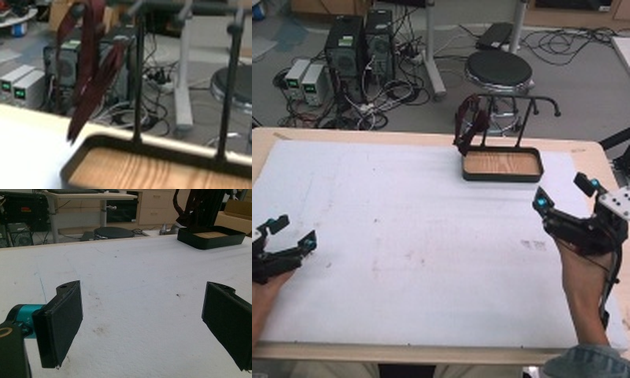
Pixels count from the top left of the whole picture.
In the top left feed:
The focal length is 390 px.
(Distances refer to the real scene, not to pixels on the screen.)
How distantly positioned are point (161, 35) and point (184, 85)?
3.418 ft

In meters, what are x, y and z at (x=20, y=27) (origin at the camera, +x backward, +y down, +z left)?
(-2.989, -0.527, 0.834)

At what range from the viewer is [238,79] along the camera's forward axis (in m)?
1.238

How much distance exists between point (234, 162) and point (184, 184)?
58 mm

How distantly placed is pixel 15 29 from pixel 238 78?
2149 millimetres

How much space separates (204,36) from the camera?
1906 millimetres

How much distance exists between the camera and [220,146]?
1.397 ft

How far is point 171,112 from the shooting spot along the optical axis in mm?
1947

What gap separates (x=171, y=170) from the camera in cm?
44.1

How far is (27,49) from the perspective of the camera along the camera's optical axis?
269.2 centimetres

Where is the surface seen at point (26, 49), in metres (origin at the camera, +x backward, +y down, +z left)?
(-2.689, -0.319, 0.708)

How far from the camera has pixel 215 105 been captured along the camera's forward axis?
2.028 meters

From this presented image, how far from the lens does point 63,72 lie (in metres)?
1.717

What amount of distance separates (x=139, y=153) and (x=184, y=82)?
61.22 inches

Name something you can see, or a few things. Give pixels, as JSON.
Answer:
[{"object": "strap", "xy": [90, 65]}]
